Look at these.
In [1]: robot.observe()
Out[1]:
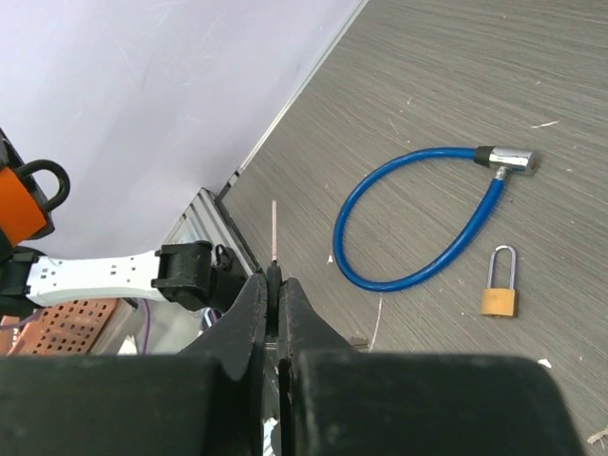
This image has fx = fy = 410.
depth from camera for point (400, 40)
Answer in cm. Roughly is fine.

64 centimeters

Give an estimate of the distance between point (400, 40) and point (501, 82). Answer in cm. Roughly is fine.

20 centimeters

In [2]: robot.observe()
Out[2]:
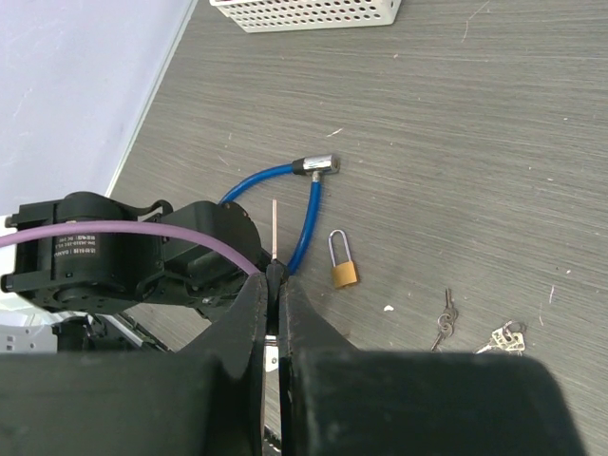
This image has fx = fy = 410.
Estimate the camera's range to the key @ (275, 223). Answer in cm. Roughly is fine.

55 centimeters

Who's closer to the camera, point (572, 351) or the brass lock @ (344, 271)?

point (572, 351)

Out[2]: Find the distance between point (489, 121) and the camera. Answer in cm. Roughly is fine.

46 centimeters

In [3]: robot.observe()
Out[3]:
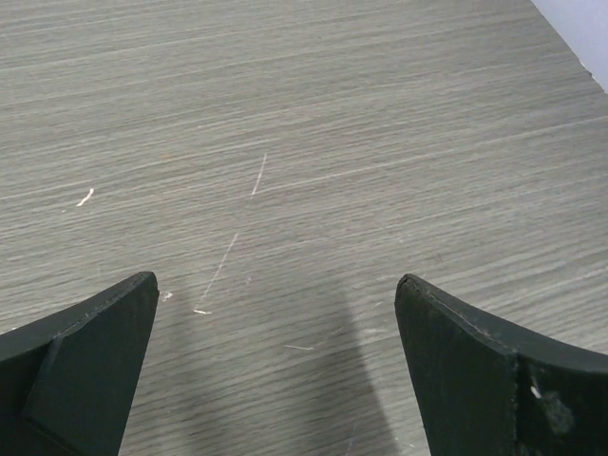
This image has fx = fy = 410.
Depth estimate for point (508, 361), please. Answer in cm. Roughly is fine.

8 centimeters

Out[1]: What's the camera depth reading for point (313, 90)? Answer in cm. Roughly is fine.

74 centimeters

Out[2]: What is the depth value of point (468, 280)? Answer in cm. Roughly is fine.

42 centimeters

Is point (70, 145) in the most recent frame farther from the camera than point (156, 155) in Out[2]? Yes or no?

no

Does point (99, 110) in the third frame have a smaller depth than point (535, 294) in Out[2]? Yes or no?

yes

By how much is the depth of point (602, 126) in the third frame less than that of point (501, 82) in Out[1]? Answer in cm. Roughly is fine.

22 centimeters

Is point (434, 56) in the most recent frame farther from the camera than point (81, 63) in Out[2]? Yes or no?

no

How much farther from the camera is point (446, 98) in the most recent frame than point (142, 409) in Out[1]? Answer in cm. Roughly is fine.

24 centimeters

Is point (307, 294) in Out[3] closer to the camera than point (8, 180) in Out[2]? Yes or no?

yes

